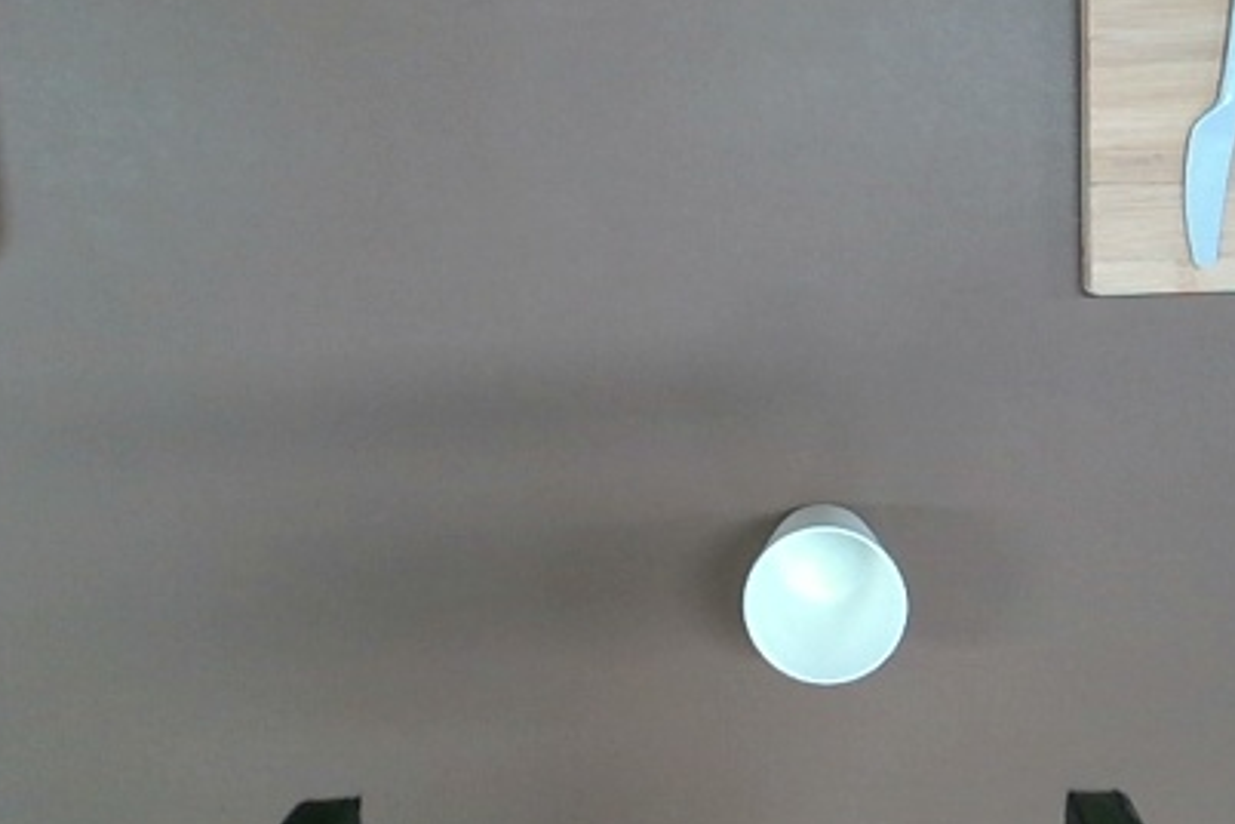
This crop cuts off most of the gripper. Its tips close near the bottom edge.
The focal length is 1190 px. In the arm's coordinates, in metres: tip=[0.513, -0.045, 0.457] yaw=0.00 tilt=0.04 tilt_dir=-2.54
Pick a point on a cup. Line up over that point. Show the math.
Cup: pixel (824, 588)
Spot straight below the gripper: (795, 370)
Error right in the picture ~ 0.014 m
Error up in the picture ~ -0.099 m
Picture right, in the arm's axes = (cos(yaw), sin(yaw)) = (cos(0.00), sin(0.00)) = (1.000, 0.000)
Picture up, in the arm's axes = (-sin(yaw), cos(yaw)) = (0.000, 1.000)
Move = error right * picture right + error up * picture up = 0.014 * (1.000, 0.000) + (-0.099) * (0.000, 1.000) = (0.014, -0.099) m
Target = tip + move = (0.513, -0.045) + (0.014, -0.099) = (0.527, -0.144) m
Distance to move = sqrt(0.014**2 + (-0.099)**2) = 0.100 m
Lined up before the move (within 0.02 m)? 0.100 >= 0.02, so no
